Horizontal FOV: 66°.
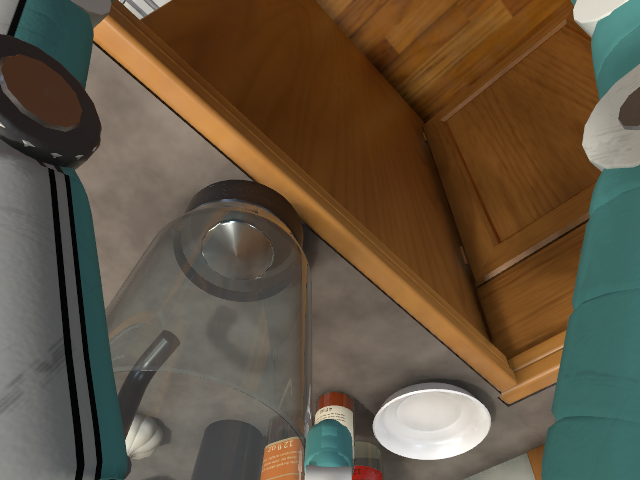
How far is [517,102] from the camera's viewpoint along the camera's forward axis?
37.14 inches

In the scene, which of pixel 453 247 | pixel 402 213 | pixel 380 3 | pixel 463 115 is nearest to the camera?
pixel 402 213

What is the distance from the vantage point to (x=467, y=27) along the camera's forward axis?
1165 mm

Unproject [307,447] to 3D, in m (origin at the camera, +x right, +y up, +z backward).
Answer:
(-0.005, -0.078, -0.186)

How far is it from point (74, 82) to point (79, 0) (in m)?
0.022

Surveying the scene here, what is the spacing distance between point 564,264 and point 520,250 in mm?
77

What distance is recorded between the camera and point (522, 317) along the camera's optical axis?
605mm

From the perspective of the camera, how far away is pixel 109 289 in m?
0.464

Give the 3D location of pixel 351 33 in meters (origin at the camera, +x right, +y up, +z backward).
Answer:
(0.076, 0.496, -1.183)

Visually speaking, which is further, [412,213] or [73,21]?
[412,213]

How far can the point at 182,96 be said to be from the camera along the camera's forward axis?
0.354 m

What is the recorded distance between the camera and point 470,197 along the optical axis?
0.848 m

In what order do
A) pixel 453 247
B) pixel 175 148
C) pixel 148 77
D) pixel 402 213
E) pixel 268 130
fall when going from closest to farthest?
pixel 148 77 → pixel 175 148 → pixel 268 130 → pixel 402 213 → pixel 453 247

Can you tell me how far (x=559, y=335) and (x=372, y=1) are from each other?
90.8cm

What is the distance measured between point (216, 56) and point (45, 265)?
0.497 meters

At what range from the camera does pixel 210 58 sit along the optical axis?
487mm

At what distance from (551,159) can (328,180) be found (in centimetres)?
42.3

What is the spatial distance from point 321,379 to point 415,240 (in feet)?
0.736

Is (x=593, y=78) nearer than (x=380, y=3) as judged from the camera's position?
Yes

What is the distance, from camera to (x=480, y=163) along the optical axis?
35.58 inches

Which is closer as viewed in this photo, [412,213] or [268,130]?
[268,130]

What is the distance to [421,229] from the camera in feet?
2.271

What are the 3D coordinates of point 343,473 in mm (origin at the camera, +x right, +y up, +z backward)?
(8, -81, -170)
